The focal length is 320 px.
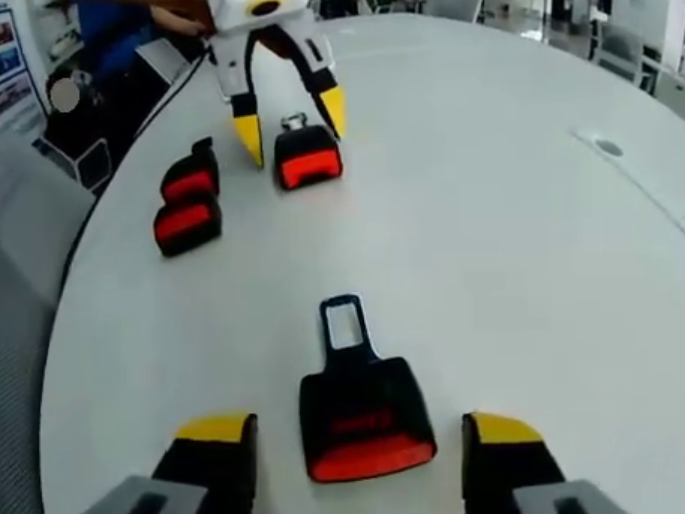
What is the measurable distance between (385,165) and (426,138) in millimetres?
63

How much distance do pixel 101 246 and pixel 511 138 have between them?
16.98 inches

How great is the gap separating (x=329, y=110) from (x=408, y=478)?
0.271 meters

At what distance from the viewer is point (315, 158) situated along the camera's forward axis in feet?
0.756

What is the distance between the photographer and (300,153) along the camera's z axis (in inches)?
9.07

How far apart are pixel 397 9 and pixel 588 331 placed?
602.5 centimetres

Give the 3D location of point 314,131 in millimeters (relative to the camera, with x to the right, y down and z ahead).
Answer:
(-25, -110, 259)

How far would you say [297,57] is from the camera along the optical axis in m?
0.239

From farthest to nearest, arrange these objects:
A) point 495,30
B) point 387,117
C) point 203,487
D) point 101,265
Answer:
1. point 495,30
2. point 387,117
3. point 101,265
4. point 203,487

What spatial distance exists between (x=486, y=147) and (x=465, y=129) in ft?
0.130

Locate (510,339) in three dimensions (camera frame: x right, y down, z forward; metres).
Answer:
(0.087, 0.042, 0.144)

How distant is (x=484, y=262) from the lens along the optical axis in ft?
0.584

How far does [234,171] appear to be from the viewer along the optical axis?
0.290 meters

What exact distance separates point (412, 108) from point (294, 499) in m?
0.376

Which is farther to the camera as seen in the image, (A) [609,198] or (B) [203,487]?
(A) [609,198]

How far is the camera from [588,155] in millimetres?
250

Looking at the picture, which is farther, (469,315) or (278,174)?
(278,174)

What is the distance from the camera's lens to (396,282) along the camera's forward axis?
178 mm

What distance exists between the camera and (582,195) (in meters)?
0.208

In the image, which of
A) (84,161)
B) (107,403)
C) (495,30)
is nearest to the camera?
(107,403)

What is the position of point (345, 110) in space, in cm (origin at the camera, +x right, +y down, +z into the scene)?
(0.3, -17.7, 35.2)

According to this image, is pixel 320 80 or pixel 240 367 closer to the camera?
pixel 240 367

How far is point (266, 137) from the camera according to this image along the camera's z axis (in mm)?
332
